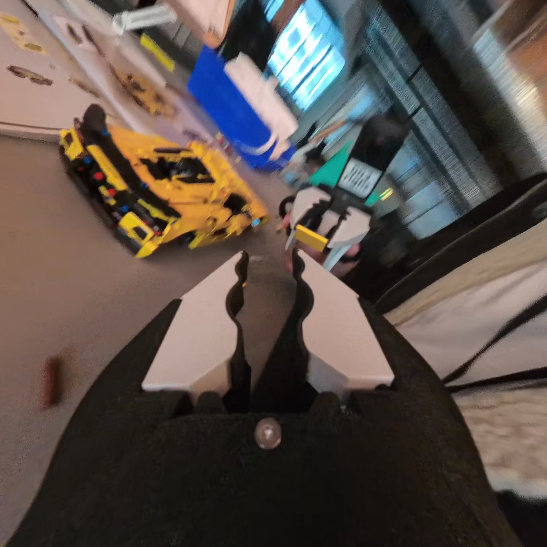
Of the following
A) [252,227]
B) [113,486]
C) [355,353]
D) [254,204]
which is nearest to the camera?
[113,486]

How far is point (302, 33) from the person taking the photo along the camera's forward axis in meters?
4.793

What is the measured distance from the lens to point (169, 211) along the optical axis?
179 mm

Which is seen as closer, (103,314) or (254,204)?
(103,314)

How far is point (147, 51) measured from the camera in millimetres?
511

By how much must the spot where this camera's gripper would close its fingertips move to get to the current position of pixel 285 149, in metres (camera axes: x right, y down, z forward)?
(0.036, -0.372, 0.563)

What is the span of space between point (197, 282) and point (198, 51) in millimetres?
5050

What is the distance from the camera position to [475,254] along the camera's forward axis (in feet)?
0.790

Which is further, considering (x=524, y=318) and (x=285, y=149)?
(x=285, y=149)

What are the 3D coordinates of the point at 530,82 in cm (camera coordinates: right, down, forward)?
(275.1, -204.4, 245.5)

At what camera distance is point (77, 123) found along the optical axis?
17.8cm

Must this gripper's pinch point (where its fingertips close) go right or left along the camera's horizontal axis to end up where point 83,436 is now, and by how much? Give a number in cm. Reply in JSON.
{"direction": "left", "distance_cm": 4.3}

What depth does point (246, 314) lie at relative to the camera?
0.872 feet

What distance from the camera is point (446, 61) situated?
3915mm

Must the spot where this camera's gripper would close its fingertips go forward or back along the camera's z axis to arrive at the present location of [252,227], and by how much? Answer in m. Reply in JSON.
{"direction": "forward", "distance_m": 0.254}

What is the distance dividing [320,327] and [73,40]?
1.417ft

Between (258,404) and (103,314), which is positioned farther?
(258,404)

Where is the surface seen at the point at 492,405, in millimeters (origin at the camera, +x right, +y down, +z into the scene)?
(171, 103, 179)

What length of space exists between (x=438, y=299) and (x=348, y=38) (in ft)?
21.897

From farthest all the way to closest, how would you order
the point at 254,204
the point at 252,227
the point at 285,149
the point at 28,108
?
the point at 285,149 → the point at 252,227 → the point at 254,204 → the point at 28,108

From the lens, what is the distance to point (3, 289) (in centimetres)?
12.5

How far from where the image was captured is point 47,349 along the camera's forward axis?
0.408ft

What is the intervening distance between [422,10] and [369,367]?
5.915 meters

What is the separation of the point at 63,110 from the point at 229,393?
29.6cm

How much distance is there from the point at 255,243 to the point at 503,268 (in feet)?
0.998

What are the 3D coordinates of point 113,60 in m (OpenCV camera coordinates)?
(-0.222, -0.296, 0.319)

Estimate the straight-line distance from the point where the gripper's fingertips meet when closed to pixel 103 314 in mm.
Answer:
122
